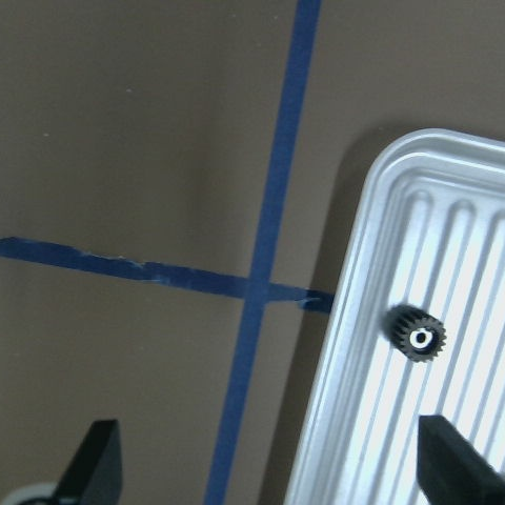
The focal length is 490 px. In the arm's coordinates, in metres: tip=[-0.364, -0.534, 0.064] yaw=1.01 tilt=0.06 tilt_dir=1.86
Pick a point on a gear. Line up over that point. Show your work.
Gear: pixel (415, 331)
Where the gripper would land: (249, 367)
Gap right in the image ≈ 0.072 m
Gap up in the image ≈ 0.018 m
Image right, in the arm's axes = (cos(yaw), sin(yaw)) = (cos(1.01), sin(1.01)) = (0.532, 0.847)
Image up, in the arm's axes = (-sin(yaw), cos(yaw)) = (-0.847, 0.532)
Move = gap right × image right + gap up × image up = 0.072 × (0.532, 0.847) + 0.018 × (-0.847, 0.532) = (0.023, 0.071) m
Target = tip + move = (-0.364, -0.534) + (0.023, 0.071) = (-0.341, -0.463) m
Length of the move = √(0.023² + 0.071²) = 0.075 m
Lined up before moving (within 0.02 m)? 0.075 ≥ 0.02, so no
